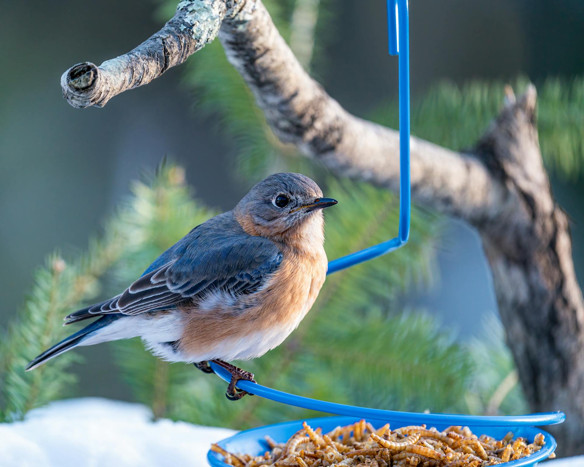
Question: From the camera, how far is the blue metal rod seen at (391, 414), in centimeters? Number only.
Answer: 38.1

